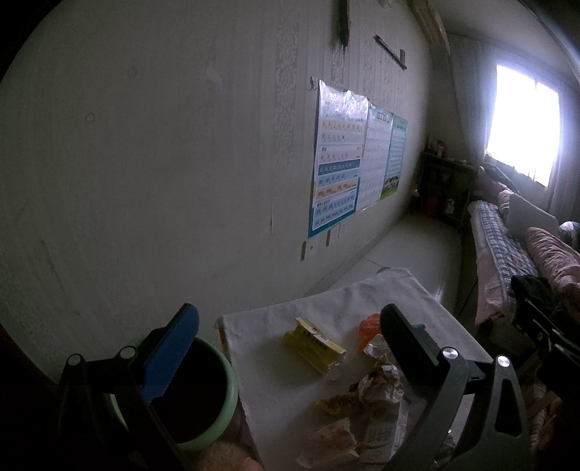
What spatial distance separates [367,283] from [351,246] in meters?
0.715

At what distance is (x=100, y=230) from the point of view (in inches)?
12.29

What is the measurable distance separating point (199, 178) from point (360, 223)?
0.998 m

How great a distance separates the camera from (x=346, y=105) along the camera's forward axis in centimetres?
71.7

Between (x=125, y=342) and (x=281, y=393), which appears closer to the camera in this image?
(x=281, y=393)

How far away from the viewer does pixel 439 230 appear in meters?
1.937

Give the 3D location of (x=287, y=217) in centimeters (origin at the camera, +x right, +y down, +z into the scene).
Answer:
(-0.7, -9.0, 72.9)

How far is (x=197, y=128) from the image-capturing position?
1.270 ft

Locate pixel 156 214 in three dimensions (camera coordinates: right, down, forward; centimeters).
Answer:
(-27.5, -6.2, 39.9)

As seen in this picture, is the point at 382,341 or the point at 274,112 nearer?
the point at 382,341

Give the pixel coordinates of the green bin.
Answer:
(221, 431)

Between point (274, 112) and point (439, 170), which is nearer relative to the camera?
point (274, 112)

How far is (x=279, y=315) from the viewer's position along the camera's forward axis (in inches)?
18.47

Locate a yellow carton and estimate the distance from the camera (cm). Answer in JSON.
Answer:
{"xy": [313, 344], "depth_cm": 37.4}

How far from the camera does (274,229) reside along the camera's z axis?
70.6cm

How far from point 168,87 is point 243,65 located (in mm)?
189

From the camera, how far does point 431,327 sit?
0.430 metres

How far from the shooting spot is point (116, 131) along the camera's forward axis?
265mm

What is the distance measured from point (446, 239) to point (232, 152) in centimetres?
210.6
